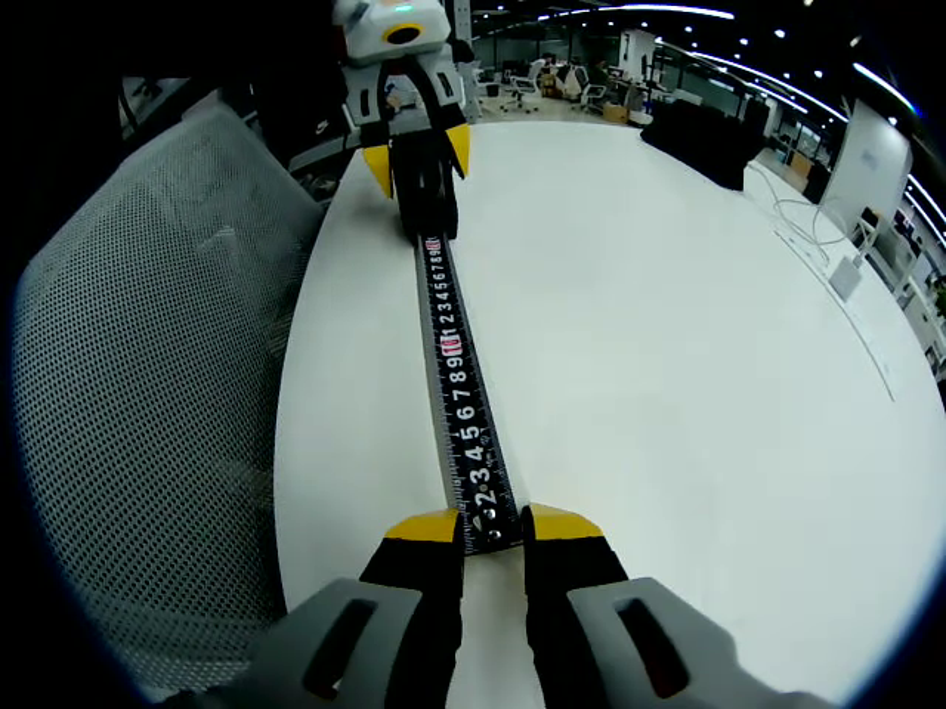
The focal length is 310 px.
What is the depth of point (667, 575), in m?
0.102
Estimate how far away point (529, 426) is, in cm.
15.0
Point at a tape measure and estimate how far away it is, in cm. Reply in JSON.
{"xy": [470, 454], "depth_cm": 13.5}
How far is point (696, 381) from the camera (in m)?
0.158
